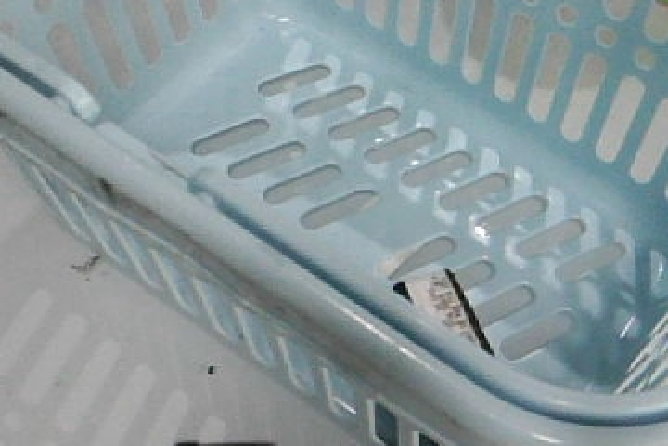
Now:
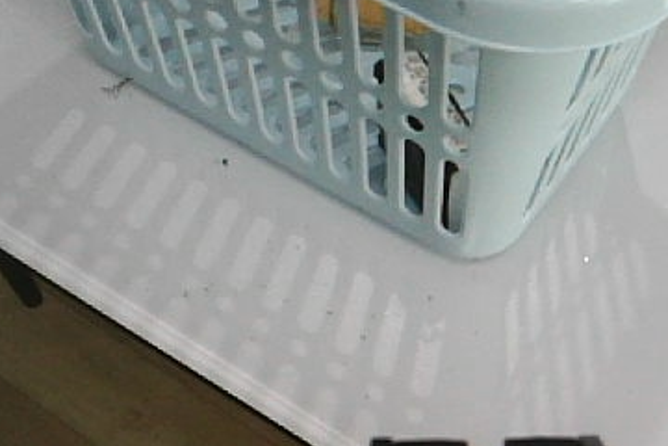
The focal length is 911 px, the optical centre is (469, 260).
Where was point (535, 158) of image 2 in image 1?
out of view
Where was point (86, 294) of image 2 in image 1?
out of view
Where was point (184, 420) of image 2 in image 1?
hidden
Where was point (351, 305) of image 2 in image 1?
out of view
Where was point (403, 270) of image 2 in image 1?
out of view
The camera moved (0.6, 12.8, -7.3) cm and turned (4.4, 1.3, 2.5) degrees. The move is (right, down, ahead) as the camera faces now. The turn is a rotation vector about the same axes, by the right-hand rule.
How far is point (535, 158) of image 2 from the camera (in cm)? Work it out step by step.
Match in image 1: out of view, so can't triangulate
Estimated depth: about 36.4 cm
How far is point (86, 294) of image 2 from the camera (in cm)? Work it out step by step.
Match in image 1: out of view, so can't triangulate
Estimated depth: about 40.4 cm
